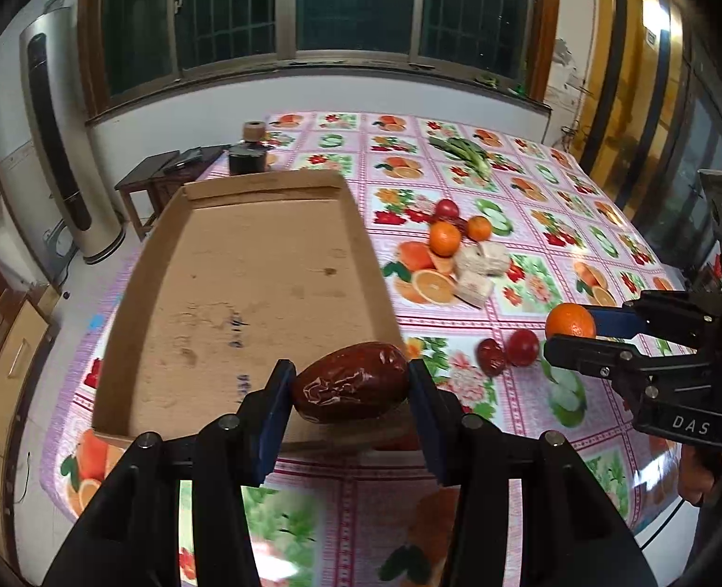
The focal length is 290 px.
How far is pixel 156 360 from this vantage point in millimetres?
182

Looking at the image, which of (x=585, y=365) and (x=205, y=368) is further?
(x=205, y=368)

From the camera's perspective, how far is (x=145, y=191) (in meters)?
1.31

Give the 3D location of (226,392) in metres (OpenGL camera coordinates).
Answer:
(-0.092, -0.068, -0.176)

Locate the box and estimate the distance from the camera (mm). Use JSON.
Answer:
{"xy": [251, 276], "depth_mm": 249}

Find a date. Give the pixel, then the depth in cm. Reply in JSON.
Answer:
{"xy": [350, 381], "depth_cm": 10.1}

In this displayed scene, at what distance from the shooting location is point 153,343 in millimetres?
191

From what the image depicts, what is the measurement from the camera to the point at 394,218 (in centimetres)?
34.0

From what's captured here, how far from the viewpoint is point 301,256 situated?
0.27 m

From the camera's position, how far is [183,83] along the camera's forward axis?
99.5 centimetres

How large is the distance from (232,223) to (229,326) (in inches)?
5.77

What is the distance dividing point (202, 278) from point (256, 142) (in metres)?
0.24

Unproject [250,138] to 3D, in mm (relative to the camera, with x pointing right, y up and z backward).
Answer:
(-147, 209, -331)

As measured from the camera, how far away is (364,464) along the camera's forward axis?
0.516 feet

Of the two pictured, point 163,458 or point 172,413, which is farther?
point 172,413

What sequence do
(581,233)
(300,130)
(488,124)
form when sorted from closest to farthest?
(581,233)
(300,130)
(488,124)

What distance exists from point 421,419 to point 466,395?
12.3 cm

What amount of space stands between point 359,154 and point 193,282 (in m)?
0.37

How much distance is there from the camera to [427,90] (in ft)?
3.64
